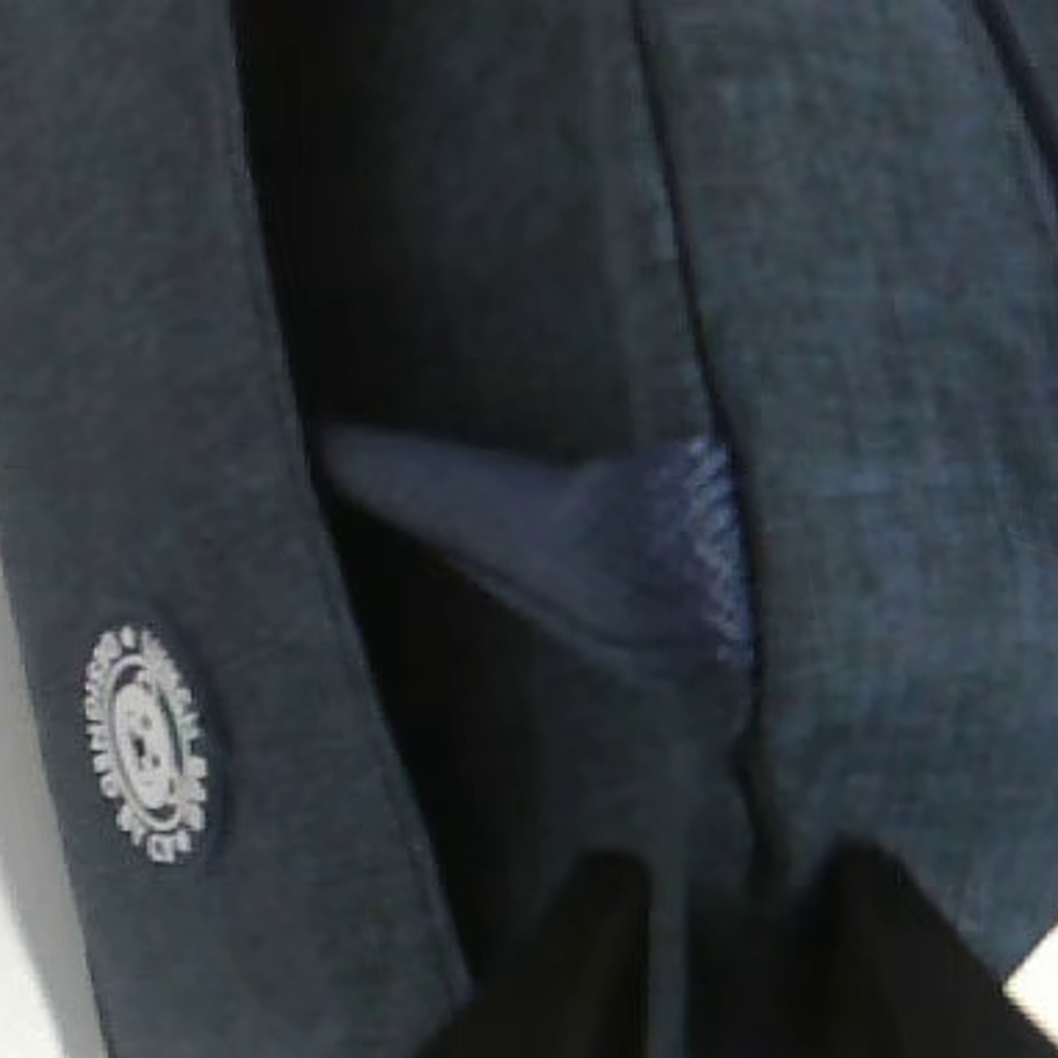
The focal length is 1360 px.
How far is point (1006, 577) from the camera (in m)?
0.11
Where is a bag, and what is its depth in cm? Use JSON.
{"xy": [713, 441], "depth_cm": 10.5}
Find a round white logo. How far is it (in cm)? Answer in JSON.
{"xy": [142, 713], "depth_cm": 17.8}
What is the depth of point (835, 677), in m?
0.10
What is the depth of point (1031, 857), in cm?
12.2
